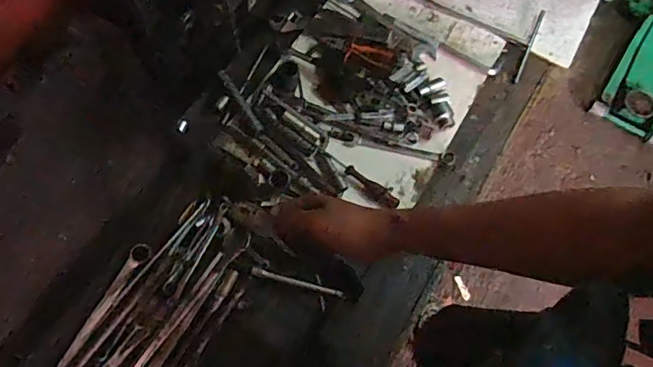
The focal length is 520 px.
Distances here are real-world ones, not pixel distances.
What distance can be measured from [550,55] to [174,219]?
81.8 centimetres

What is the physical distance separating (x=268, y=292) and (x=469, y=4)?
742 mm

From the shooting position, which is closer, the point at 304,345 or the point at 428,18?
the point at 304,345

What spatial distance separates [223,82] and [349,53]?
24.2 cm

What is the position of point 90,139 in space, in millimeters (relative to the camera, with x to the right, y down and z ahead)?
(-360, -68, 781)

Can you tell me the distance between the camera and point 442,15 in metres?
1.089

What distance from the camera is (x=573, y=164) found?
1740 millimetres

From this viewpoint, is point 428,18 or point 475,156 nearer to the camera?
point 475,156

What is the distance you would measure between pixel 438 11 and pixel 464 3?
0.059 m

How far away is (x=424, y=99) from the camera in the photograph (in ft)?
3.195

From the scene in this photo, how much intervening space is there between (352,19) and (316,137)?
0.906ft

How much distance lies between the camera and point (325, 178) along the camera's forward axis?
0.900 m

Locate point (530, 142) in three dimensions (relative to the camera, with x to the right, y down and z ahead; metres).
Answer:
(0.693, -0.143, 1.751)

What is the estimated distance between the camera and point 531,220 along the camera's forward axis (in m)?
0.519

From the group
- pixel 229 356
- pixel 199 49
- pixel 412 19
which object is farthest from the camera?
pixel 412 19

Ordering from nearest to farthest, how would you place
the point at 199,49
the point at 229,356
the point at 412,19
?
1. the point at 229,356
2. the point at 199,49
3. the point at 412,19

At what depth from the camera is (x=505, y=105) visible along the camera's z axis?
1013 mm

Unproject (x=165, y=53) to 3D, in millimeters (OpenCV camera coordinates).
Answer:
(-276, -224, 874)

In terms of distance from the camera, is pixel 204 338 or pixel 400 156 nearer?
pixel 204 338

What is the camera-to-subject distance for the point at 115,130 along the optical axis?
808 millimetres

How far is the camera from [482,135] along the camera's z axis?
3.236 ft

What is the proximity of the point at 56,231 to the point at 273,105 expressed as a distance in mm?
410

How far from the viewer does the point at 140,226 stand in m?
0.795
